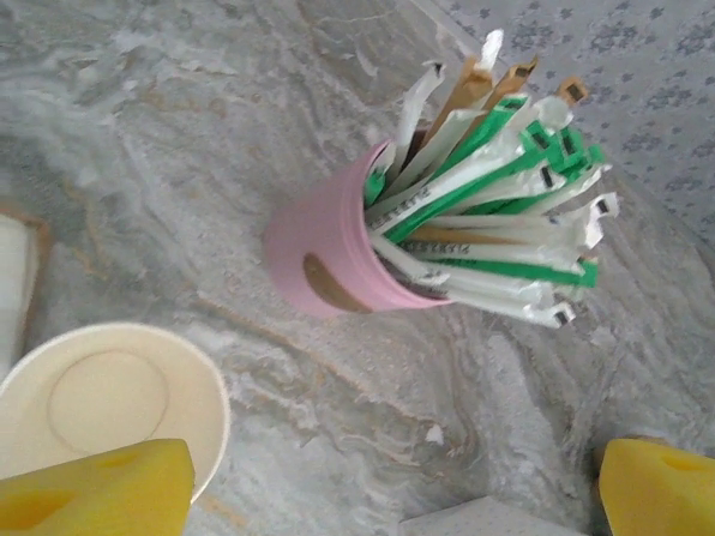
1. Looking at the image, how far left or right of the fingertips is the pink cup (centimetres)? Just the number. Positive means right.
-4.4
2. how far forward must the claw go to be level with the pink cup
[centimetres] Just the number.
20.2
